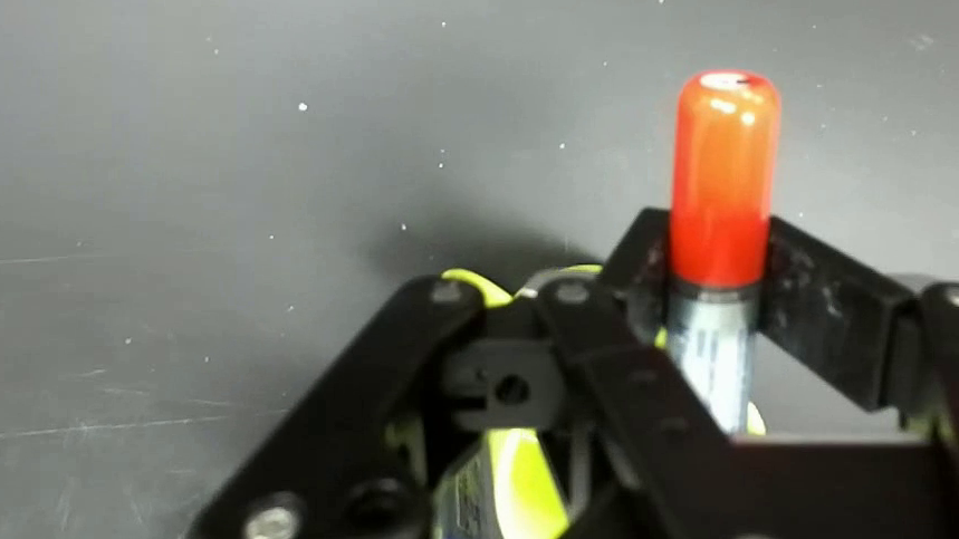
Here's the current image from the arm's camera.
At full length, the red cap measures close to 1.5 inches.
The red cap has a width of 0.7 inches.
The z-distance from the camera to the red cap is 5.5 inches.
